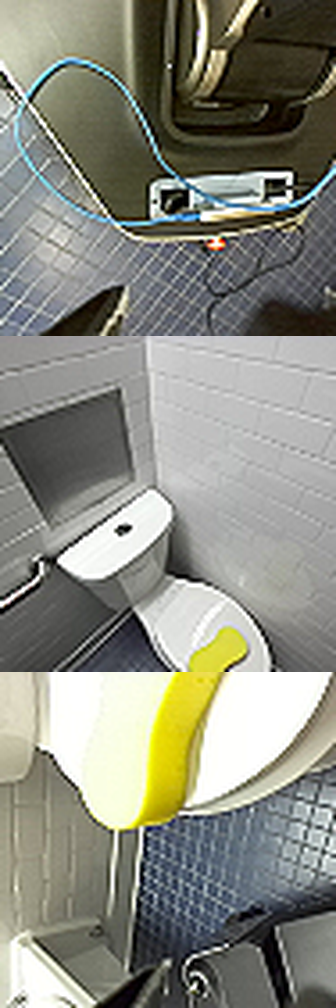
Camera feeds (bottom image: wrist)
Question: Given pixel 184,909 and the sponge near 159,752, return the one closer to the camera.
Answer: the sponge near 159,752

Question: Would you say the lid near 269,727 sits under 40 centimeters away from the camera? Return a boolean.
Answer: true

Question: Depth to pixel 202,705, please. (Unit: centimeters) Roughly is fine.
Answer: 31 centimeters

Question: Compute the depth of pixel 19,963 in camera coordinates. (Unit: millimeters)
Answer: 977 millimeters

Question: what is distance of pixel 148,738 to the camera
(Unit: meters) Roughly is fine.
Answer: 0.31 meters

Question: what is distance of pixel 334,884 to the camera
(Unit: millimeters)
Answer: 679 millimeters

